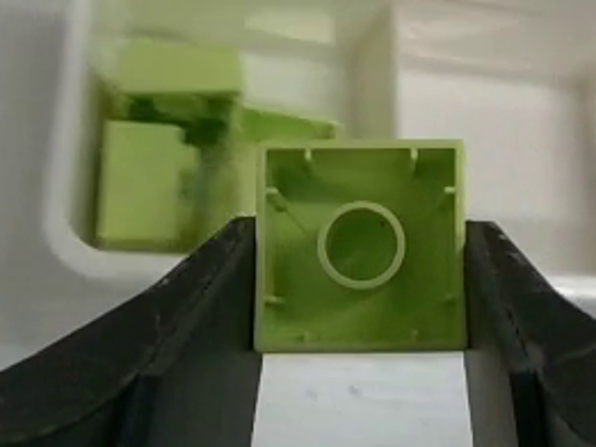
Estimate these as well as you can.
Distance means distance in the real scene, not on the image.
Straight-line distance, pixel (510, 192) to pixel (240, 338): 19.3 cm.
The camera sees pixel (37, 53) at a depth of 27.8 cm.
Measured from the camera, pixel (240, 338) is 12.3 cm away.
